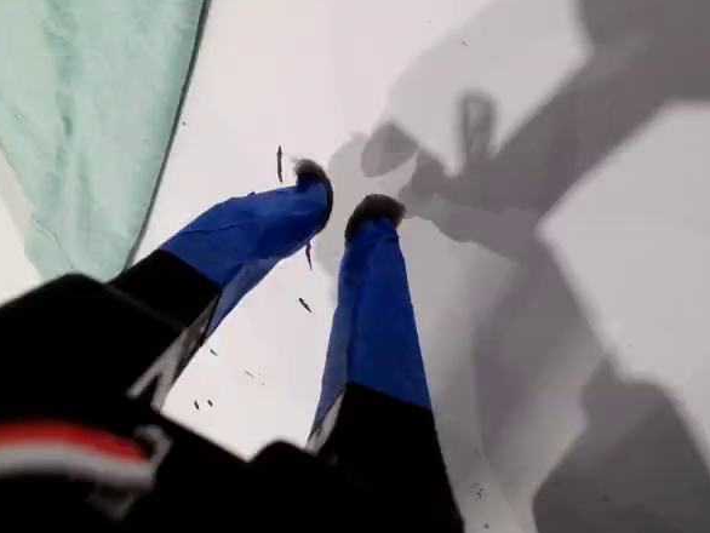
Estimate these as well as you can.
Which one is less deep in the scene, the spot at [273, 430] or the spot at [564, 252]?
The spot at [564, 252]
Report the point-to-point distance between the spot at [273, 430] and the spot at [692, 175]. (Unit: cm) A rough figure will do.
18cm
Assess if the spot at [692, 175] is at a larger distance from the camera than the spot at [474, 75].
No
